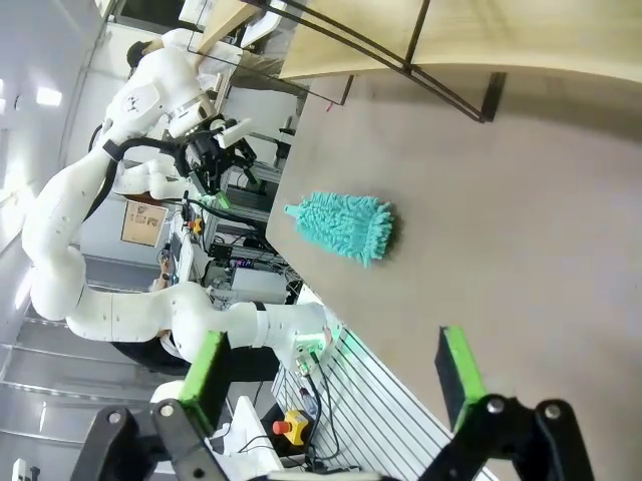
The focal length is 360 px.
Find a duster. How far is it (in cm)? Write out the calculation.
Position in the image: (341, 225)
Endpoints: (327, 252), (349, 194)
Size in pixels = sqrt((349 - 327)**2 + (252 - 194)**2) = 62 px
True size ~ 11.6 cm
Depth = focal length * true size / size in pixels = 360 * 11.6 / 62 = 67.4 cm
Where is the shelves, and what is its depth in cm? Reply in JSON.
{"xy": [522, 41], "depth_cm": 23.6}
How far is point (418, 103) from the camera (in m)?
0.56
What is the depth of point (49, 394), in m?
2.67
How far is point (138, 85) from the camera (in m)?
0.56
